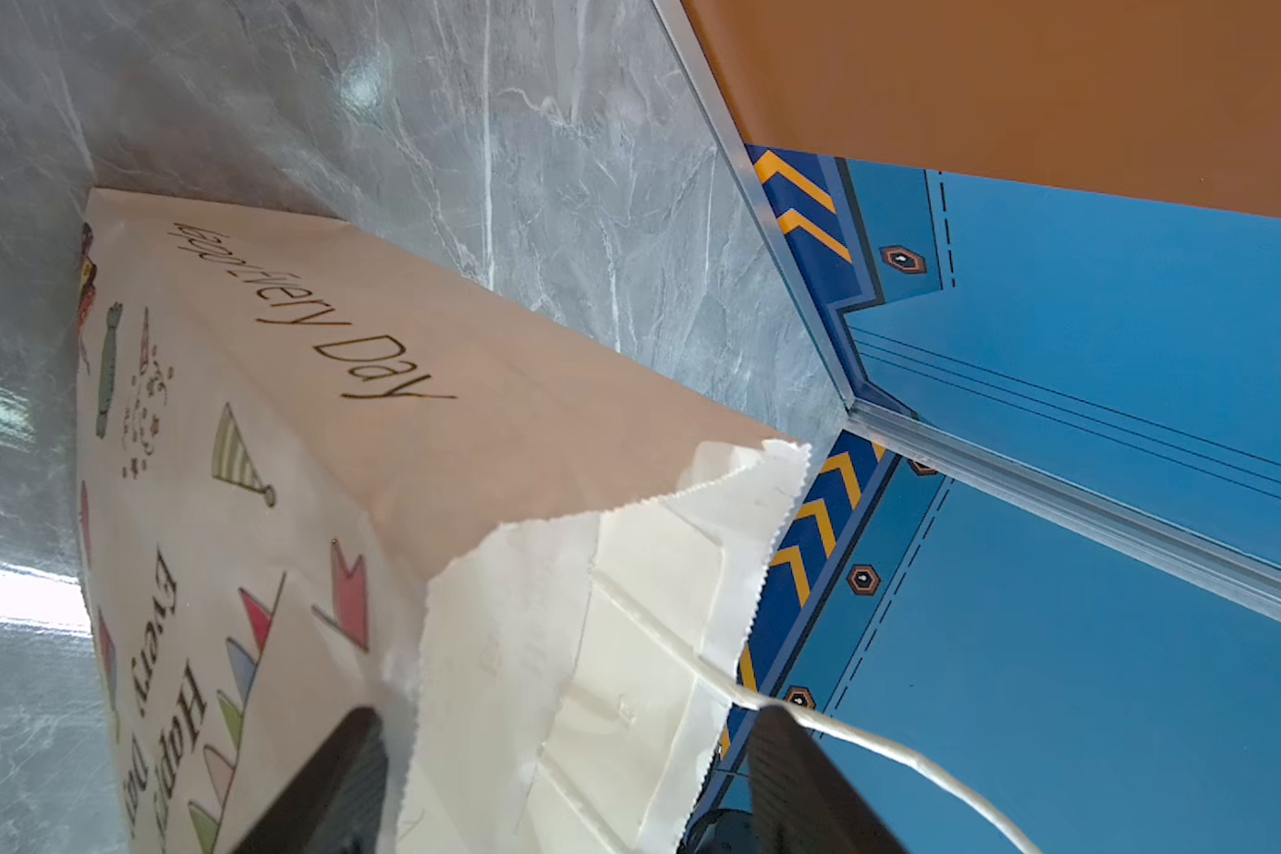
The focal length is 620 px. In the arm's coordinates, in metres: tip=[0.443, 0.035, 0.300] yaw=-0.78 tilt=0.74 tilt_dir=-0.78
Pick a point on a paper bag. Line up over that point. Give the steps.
Paper bag: at (354, 438)
Where the gripper would land: (147, 284)
Error right in the picture ≈ -0.005 m (as if seen from straight overhead; perspective puts the point's pixel right of the landing spot)
Error up in the picture ≈ 0.029 m (as if seen from straight overhead; perspective puts the point's pixel below the landing spot)
Picture right, in the arm's axes = (cos(yaw), sin(yaw)) = (cos(-0.78), sin(-0.78)) = (0.711, -0.703)
Picture up, in the arm's axes = (-sin(yaw), cos(yaw)) = (0.703, 0.711)
Move = error right · picture right + error up · picture up = -0.005 · (0.711, -0.703) + 0.029 · (0.703, 0.711) = (0.017, 0.024) m
New position = tip + move = (0.443, 0.035) + (0.017, 0.024) = (0.460, 0.059) m
Distance to move = √(0.017² + 0.024²) = 0.029 m
Lined up before the move (within 0.02 m)? 0.029 ≥ 0.02, so no
